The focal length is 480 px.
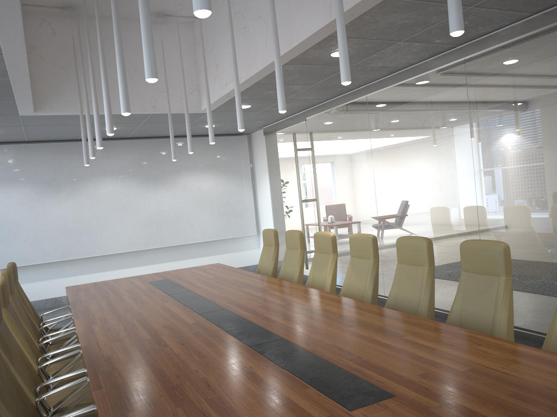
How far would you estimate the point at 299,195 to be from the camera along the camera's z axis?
9.60 m

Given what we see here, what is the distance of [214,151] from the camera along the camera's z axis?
11574mm

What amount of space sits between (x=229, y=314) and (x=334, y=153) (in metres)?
5.02

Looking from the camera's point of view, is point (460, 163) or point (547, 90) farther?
point (460, 163)

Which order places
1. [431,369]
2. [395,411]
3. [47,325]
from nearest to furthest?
1. [395,411]
2. [431,369]
3. [47,325]

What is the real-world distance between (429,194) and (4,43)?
5.25 metres

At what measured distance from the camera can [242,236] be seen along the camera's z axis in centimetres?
1208

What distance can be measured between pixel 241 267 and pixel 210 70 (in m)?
5.67

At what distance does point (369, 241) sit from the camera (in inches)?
197

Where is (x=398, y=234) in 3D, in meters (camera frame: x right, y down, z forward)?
(1.82, 0.39, 7.30)

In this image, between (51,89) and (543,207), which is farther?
(51,89)

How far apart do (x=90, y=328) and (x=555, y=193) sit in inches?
187

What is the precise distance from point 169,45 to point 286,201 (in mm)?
4112

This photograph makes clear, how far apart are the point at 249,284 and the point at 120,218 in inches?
233

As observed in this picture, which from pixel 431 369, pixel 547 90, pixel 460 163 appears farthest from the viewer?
pixel 460 163

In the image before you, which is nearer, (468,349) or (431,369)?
(431,369)

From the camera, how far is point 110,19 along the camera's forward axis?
25.4ft

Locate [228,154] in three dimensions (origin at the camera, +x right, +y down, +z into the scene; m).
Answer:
(-1.22, -1.32, 11.73)

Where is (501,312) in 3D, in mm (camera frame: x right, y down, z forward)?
(1621, 758, 3511)

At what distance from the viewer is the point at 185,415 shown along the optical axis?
232 cm

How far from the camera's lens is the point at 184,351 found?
3.33 meters

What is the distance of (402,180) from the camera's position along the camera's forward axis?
23.3ft

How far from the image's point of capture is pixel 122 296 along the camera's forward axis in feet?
18.6
